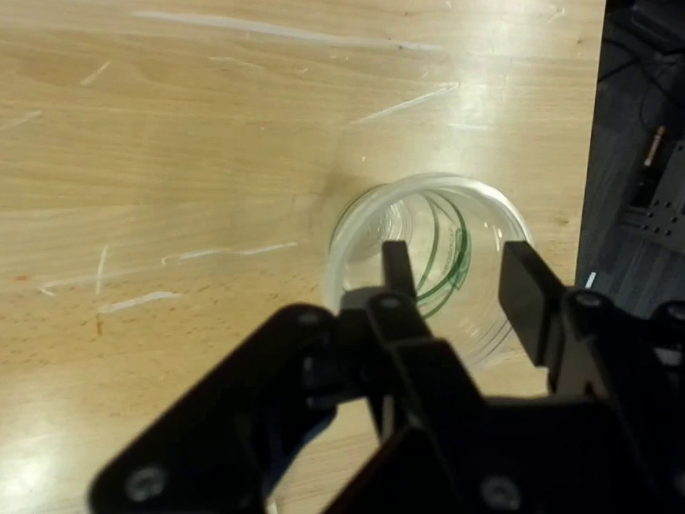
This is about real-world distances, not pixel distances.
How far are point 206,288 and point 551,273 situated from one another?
8.56 inches

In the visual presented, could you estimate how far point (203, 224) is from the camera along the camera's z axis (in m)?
0.305

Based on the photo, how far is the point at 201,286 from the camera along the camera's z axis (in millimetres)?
309

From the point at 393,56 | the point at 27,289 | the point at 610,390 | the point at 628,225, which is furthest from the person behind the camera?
the point at 628,225

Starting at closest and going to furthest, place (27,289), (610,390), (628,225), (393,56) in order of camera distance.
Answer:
(610,390) → (27,289) → (393,56) → (628,225)

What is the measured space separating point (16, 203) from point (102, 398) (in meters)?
0.115

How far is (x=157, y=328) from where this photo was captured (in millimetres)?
304

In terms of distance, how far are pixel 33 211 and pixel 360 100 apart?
0.191 metres

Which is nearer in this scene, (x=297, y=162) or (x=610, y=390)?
(x=610, y=390)

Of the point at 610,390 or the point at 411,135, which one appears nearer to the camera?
the point at 610,390

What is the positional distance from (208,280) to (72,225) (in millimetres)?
75

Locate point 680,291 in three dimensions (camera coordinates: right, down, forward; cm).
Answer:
(112.4, 11.5, 168.1)

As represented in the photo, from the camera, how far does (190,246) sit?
30.4 cm

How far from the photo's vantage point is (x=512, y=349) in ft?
1.243

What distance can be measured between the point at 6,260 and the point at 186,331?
0.317 ft

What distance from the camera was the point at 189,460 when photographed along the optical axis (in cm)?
8.0

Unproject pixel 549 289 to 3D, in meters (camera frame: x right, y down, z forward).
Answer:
(0.055, 0.009, 0.137)

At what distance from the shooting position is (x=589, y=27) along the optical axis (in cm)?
37.1

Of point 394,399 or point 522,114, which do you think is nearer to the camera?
point 394,399

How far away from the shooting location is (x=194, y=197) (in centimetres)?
30.2

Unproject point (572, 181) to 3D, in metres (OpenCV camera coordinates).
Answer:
(0.170, -0.056, 0.378)

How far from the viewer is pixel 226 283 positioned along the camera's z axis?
31.4cm

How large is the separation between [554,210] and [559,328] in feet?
0.886
